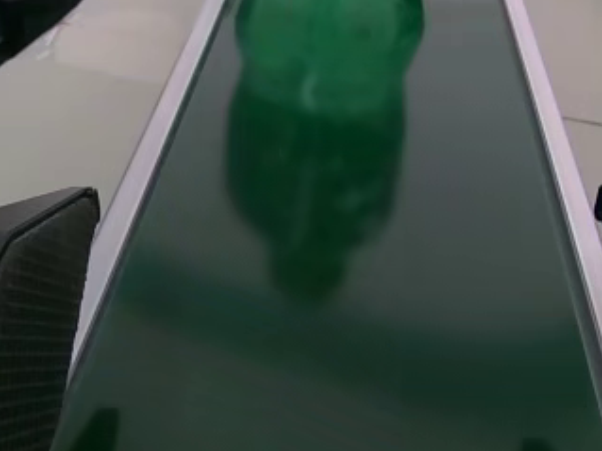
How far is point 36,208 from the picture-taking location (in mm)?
86

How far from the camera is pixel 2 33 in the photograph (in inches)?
21.50

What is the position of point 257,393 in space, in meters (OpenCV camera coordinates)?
(-0.006, 0.024, 0.109)

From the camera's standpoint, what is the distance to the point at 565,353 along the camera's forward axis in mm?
118

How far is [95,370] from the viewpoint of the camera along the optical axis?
0.11 meters

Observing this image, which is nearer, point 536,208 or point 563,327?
point 563,327

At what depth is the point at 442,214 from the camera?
14.1 cm

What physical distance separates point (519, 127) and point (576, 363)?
6.5cm

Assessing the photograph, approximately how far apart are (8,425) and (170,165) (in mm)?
83

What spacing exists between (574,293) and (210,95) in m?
0.09

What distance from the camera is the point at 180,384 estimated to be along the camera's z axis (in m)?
0.11

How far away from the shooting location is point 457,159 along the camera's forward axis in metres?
0.15

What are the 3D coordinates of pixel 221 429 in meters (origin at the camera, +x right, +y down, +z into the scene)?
(-0.011, 0.028, 0.105)

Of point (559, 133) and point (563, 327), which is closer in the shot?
point (563, 327)

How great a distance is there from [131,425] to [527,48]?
0.14 meters

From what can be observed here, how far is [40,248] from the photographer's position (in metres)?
0.08

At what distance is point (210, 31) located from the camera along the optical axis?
0.19 metres

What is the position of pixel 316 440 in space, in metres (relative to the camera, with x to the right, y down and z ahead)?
(0.002, 0.029, 0.105)

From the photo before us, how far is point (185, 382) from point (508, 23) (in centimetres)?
14.6

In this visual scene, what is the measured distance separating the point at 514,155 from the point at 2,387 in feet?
0.38
